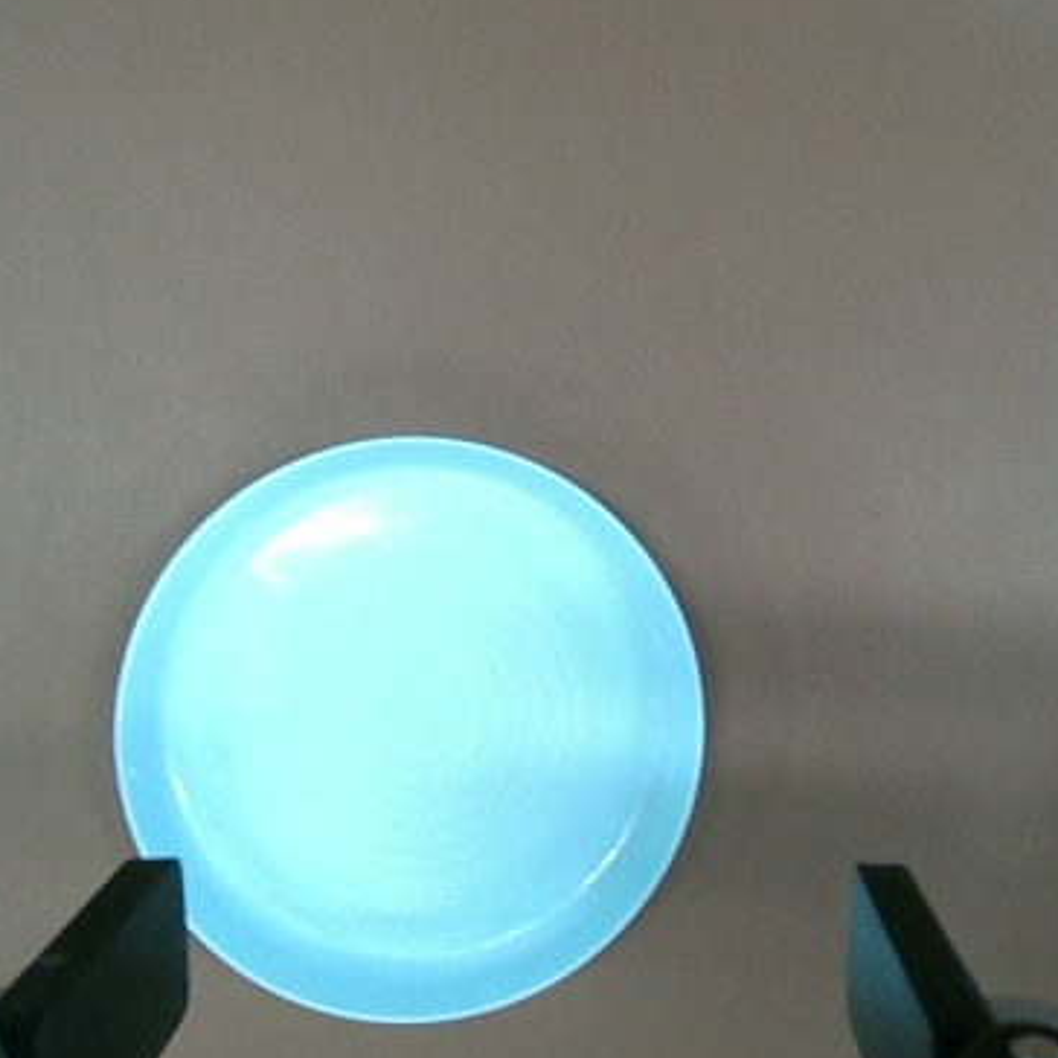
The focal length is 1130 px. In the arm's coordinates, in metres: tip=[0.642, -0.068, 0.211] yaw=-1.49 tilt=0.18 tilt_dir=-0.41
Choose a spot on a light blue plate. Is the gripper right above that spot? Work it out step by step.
Light blue plate: at (408, 722)
Spot straight below the gripper: (504, 736)
Error right in the image ≈ -0.032 m
Error up in the image ≈ 0.006 m
Image right, in the arm's axes = (cos(yaw), sin(yaw)) = (cos(-1.49), sin(-1.49)) = (0.081, -0.997)
Image up, in the arm's axes = (-sin(yaw), cos(yaw)) = (0.997, 0.081)
Move = error right · image right + error up · image up = -0.032 · (0.081, -0.997) + 0.006 · (0.997, 0.081) = (0.003, 0.032) m
New position = tip + move = (0.642, -0.068) + (0.003, 0.032) = (0.645, -0.036) m
Distance to move = √(0.003² + 0.032²) = 0.032 m
Lined up (within 0.02 m)? 0.032 ≥ 0.02, so no
